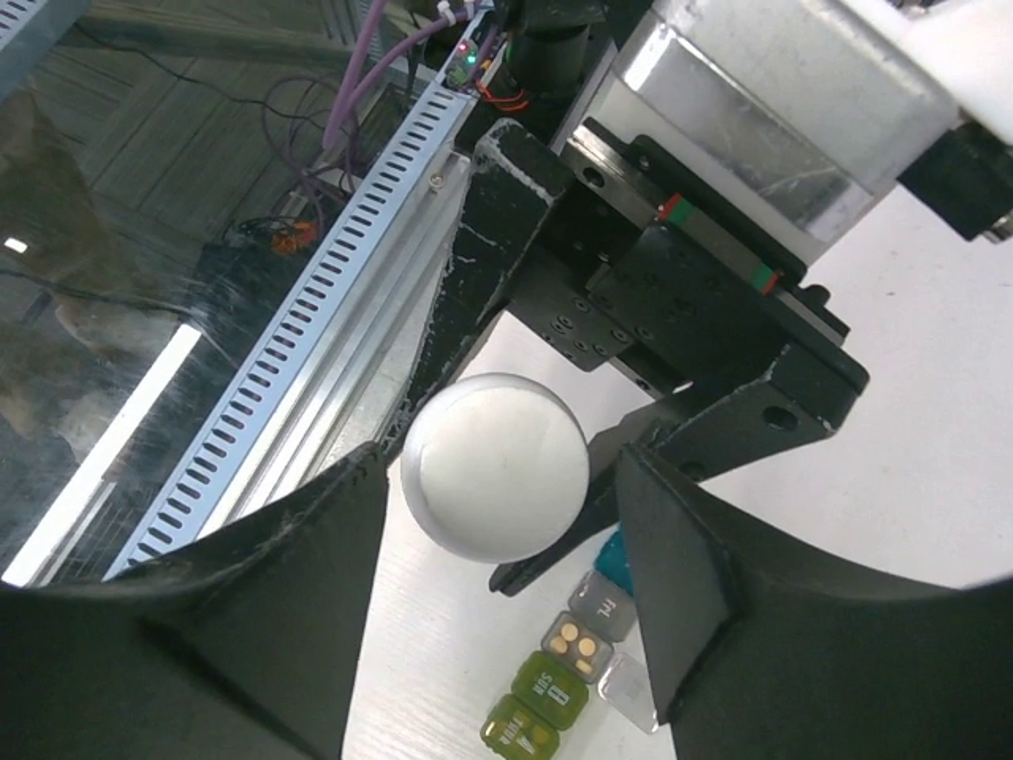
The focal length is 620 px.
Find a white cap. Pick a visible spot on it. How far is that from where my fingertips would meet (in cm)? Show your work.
Where the fingertips would meet: pixel (502, 457), depth: about 14.9 cm
White cap: pixel (494, 459), depth: about 14.0 cm
Ahead = object depth - fingertip depth = 14.0 - 14.9 = -0.9 cm
Right of the fingertips: about -0.2 cm
Down from the fingertips: about -0.1 cm
Straight-line distance = sqrt(ahead^2 + right^2 + down^2) = sqrt((-0.9)^2 + (-0.2)^2 + (-0.1)^2) = 0.9 cm
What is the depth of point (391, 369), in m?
0.436
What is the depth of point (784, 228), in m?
0.132
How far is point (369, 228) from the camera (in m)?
0.467
